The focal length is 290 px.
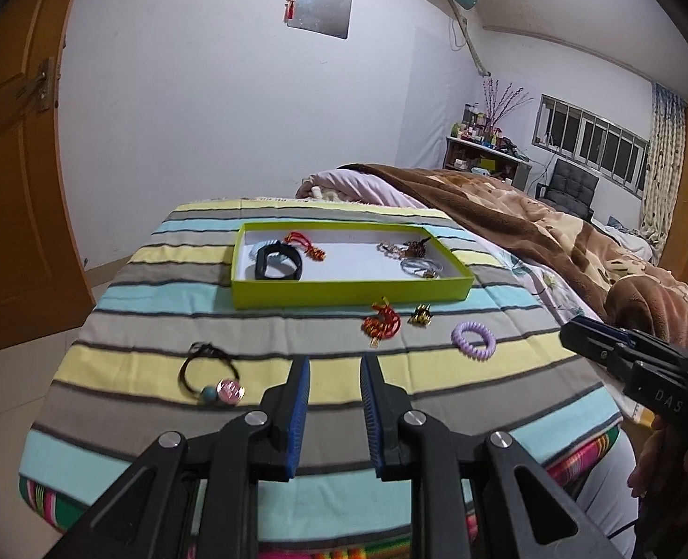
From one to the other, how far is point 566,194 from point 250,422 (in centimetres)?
265.3

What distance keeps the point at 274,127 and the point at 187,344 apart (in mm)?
1371

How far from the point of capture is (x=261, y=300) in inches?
10.73

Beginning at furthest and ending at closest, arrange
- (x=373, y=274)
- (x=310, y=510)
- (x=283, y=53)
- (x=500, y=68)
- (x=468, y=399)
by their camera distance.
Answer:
(x=500, y=68) > (x=283, y=53) > (x=373, y=274) > (x=468, y=399) > (x=310, y=510)

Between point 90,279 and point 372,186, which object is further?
point 90,279

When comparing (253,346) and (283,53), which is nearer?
(253,346)

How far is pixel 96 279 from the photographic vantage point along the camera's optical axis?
0.980 m

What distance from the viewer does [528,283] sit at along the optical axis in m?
0.528

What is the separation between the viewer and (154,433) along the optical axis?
0.145 metres

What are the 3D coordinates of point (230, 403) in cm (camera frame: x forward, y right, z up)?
(18.1, -8.1, -8.9)

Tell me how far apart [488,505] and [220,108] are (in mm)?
1453

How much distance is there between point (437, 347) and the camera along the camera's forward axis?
26.5cm

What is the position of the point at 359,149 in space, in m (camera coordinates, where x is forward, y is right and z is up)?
(1.708, 0.104, 0.831)

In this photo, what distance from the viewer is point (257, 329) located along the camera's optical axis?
0.254 metres

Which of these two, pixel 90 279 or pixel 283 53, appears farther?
pixel 283 53

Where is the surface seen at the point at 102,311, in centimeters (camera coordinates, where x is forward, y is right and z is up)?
(22.7, -25.9, -3.3)

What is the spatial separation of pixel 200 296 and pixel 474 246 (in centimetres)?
45.4

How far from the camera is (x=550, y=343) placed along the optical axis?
0.285 m

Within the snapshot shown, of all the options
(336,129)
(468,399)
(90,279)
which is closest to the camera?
(468,399)

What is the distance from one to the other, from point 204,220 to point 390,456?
1.562 ft

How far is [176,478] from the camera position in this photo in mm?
49

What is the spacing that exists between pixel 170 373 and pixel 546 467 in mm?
310

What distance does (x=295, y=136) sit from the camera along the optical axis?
139.1cm
